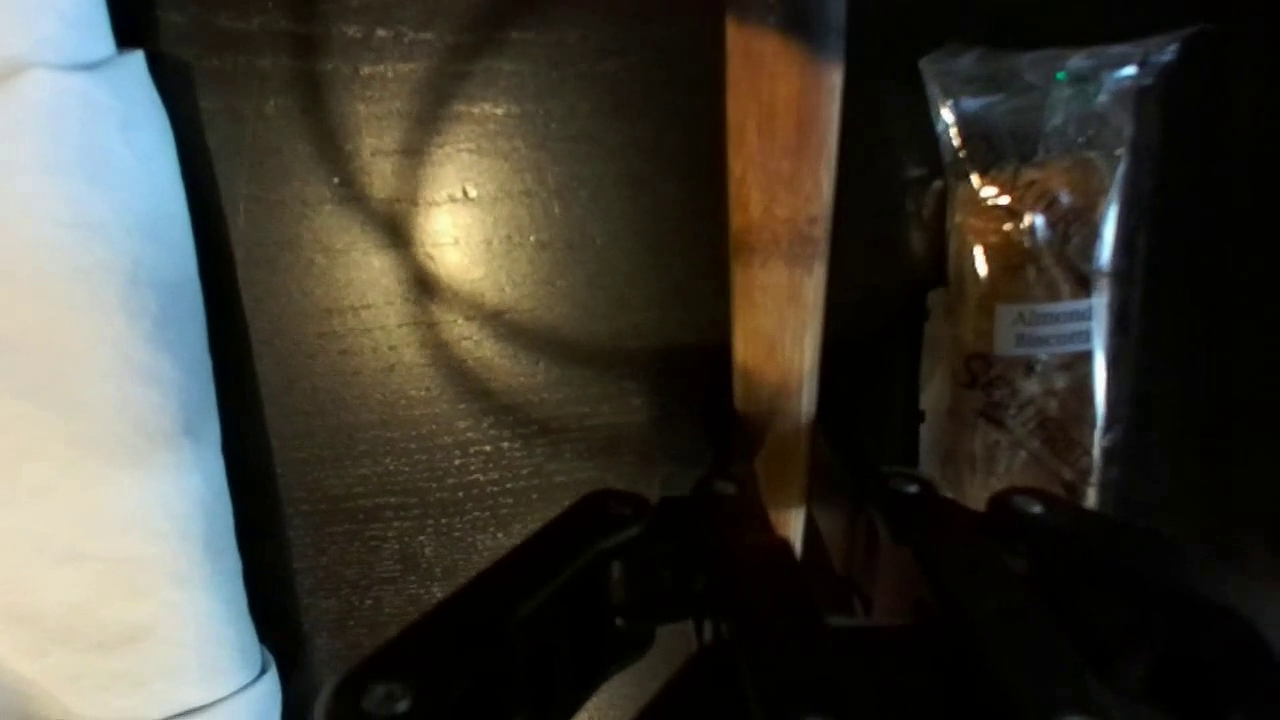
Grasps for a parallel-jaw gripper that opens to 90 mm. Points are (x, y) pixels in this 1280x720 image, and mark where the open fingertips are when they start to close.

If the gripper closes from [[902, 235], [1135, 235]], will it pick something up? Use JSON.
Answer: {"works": true}

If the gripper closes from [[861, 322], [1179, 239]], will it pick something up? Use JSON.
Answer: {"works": true}

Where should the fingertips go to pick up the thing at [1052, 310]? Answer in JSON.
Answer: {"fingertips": [[885, 277], [1150, 274]]}

